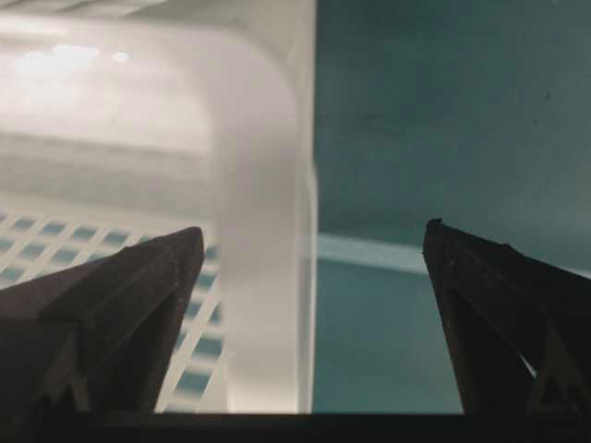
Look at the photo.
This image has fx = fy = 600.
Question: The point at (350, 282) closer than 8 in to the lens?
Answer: no

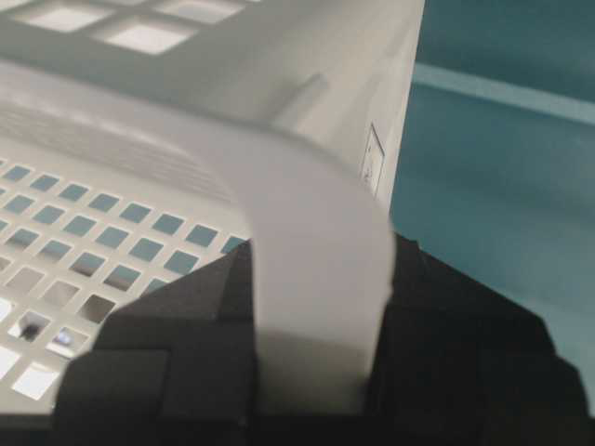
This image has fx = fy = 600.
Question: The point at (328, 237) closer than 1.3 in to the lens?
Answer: no

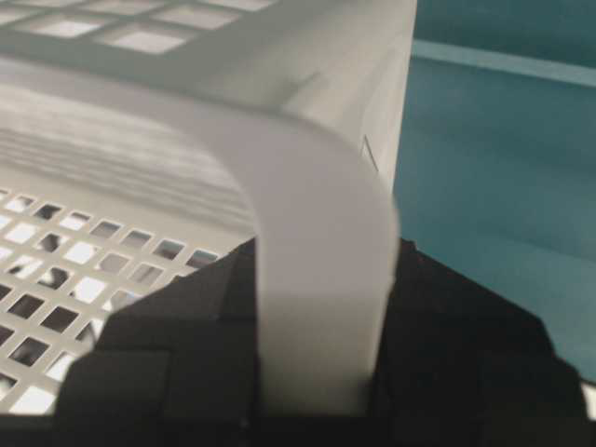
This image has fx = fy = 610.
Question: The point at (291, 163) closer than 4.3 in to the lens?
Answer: yes

